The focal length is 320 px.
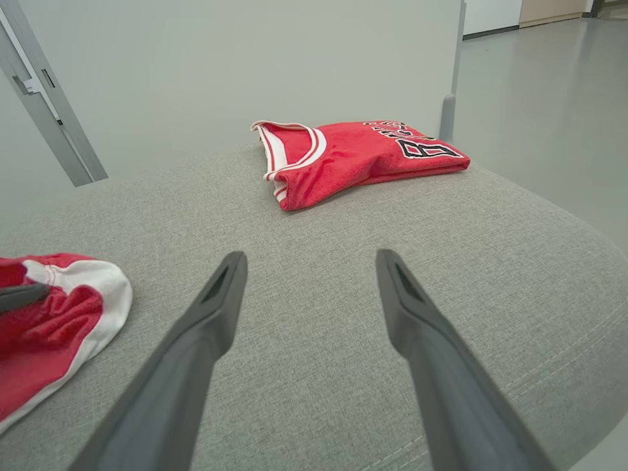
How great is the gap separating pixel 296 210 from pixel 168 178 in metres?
0.20

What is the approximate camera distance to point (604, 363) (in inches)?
8.52

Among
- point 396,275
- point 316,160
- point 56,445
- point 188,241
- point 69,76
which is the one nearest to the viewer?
point 396,275

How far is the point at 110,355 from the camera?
0.686 ft

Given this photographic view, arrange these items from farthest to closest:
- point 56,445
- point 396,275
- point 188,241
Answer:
point 188,241, point 56,445, point 396,275

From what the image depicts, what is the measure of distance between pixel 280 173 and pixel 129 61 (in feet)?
1.84

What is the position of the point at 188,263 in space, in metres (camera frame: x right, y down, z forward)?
(-0.107, 0.024, 0.269)

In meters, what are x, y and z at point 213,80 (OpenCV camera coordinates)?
(-0.225, -0.348, 0.708)

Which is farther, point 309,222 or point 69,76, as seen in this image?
point 69,76

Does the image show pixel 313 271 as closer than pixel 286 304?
No

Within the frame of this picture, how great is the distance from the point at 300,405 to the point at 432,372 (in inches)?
5.50

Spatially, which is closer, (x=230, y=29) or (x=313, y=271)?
(x=313, y=271)

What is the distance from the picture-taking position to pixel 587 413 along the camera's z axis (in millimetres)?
204

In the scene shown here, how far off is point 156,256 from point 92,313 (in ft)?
0.26

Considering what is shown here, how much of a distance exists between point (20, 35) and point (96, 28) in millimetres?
131

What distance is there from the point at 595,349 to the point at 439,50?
0.91 meters

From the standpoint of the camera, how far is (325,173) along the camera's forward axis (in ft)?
1.09

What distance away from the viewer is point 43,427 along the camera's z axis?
178 millimetres

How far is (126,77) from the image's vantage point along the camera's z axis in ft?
2.10

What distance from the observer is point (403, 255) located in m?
0.26

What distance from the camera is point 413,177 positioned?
0.35m

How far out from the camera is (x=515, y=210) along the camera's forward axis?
304mm

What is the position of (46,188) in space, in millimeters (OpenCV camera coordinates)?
(-599, -105, 680)
